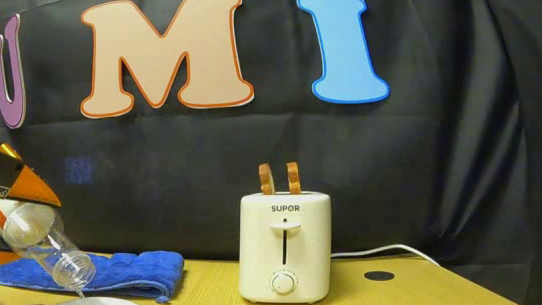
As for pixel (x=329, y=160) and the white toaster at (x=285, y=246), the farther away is pixel (x=329, y=160).
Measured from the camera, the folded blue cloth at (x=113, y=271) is 42.3 centimeters away.
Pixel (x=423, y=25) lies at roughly 65.1 centimeters from the camera.
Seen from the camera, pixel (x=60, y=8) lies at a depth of 69.2 centimeters.
